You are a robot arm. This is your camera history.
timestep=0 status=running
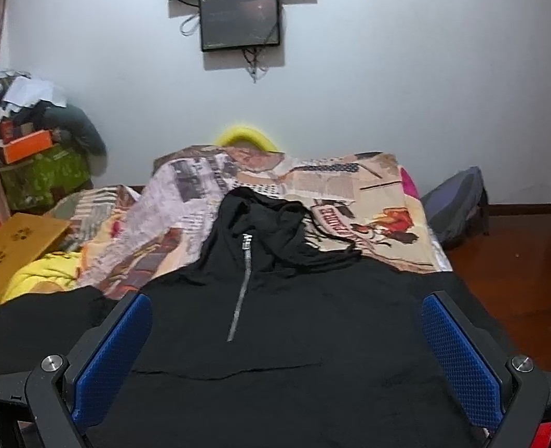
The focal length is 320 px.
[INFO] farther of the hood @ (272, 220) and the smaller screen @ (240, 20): the smaller screen
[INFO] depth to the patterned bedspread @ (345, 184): 2.8 feet
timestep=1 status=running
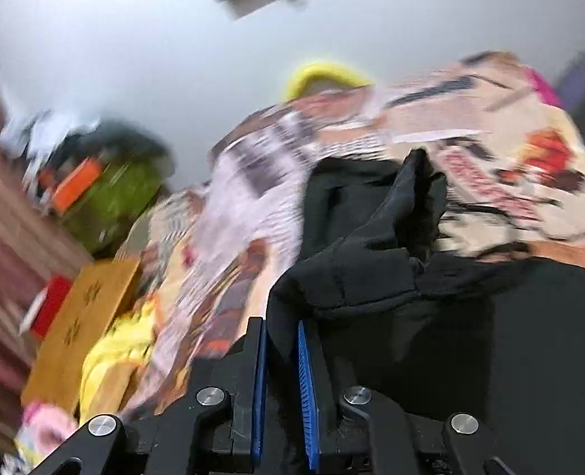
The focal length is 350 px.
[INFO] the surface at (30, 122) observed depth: 5.4 feet
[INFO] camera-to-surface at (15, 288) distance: 4.5 feet
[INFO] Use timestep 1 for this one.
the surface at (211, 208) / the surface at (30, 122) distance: 6.1 feet
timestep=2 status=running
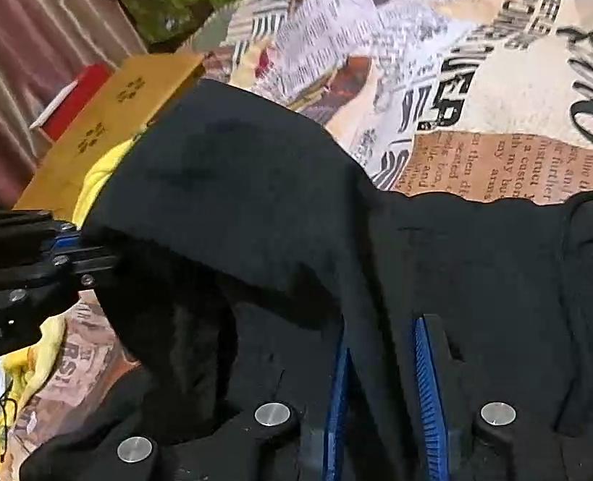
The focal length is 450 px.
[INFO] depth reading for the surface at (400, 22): 1.6 feet
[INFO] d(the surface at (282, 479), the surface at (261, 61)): 2.3 feet
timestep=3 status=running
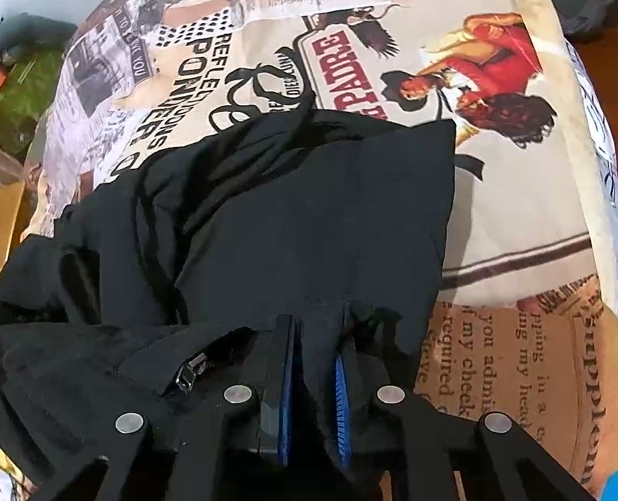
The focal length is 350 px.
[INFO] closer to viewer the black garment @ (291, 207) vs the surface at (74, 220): the black garment @ (291, 207)
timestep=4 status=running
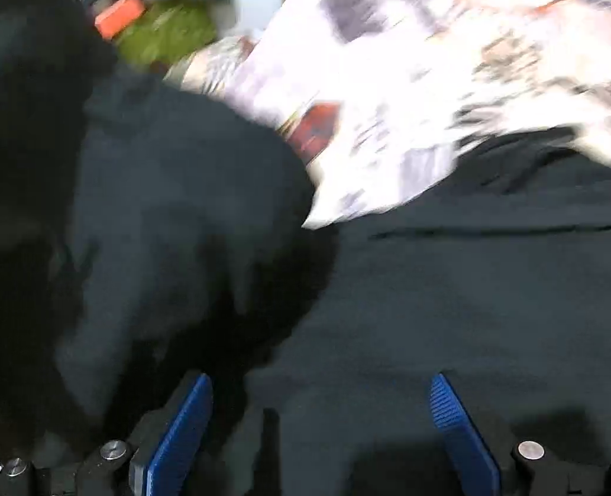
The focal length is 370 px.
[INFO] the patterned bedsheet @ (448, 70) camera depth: 0.9 feet
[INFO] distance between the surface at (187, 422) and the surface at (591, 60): 1.6 feet
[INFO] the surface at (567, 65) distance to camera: 1.0 feet
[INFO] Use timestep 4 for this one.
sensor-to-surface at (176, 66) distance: 3.1 feet
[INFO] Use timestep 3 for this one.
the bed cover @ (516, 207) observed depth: 0.6 feet
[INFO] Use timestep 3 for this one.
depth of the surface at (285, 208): 0.6 feet
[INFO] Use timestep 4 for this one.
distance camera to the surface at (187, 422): 0.3 feet
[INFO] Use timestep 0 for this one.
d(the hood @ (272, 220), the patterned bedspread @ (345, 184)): 1.2 feet
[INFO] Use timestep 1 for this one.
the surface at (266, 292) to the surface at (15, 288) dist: 5.3 feet
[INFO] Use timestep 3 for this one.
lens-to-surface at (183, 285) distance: 0.6 feet
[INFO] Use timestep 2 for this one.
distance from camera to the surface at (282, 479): 0.2 feet
